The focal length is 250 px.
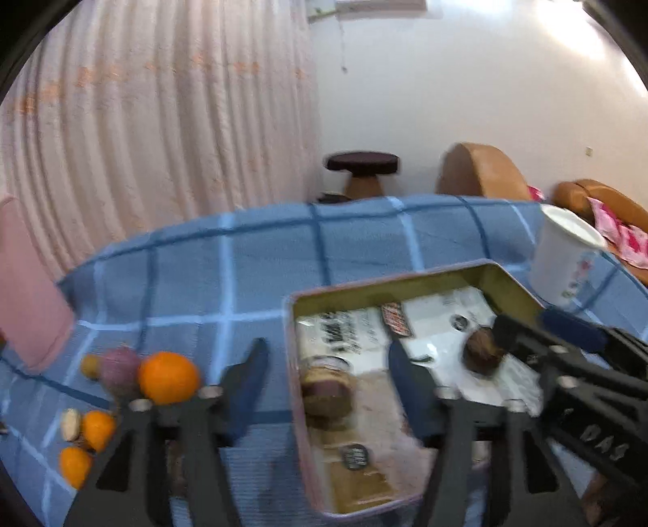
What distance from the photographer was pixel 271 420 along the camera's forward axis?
5.82 inches

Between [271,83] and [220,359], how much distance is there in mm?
1973

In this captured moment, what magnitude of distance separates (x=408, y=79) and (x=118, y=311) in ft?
8.25

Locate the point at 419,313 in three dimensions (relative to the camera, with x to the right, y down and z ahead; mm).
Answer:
(84, 31, 212)

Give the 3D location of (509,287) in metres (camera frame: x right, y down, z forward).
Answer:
(0.167, 0.007, 0.182)

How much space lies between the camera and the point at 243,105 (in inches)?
47.60

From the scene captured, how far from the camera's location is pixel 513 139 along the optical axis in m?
1.54

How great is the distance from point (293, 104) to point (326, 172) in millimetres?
867

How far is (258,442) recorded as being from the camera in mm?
134

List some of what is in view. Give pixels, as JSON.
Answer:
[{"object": "white wall", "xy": [506, 81]}]

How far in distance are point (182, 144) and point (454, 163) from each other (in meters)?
1.58

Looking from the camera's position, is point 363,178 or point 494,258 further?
point 363,178

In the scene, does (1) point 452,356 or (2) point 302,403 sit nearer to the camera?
(2) point 302,403

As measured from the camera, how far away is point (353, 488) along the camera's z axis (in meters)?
0.11

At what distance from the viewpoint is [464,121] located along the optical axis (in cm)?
166.7

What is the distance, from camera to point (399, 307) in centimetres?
21.5

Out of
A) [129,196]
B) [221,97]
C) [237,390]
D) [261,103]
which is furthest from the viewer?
[261,103]

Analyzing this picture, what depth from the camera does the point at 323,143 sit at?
2.27 meters
